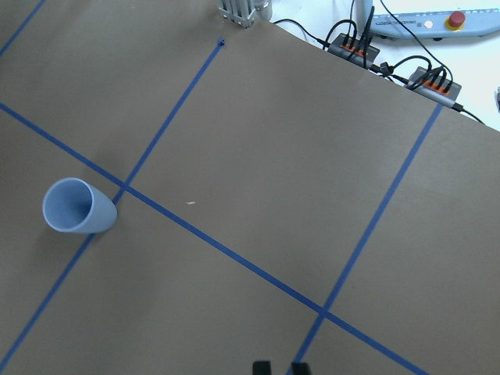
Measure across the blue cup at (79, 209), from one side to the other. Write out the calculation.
Physical span ≈ 8.1 cm
Edge pixels: (79, 179), (79, 233)
Span in the image = 233 - 179 = 54 px
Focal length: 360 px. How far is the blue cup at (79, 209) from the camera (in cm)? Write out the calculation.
Distance = focal length · physical span / span in the image = 360 · 8.1 / 54 = 54.0 cm
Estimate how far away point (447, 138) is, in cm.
59.8
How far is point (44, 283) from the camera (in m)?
0.607
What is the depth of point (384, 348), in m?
0.528
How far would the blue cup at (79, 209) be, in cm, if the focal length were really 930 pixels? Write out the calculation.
Distance = focal length · physical span / span in the image = 930 · 8.1 / 54 = 139.5 cm
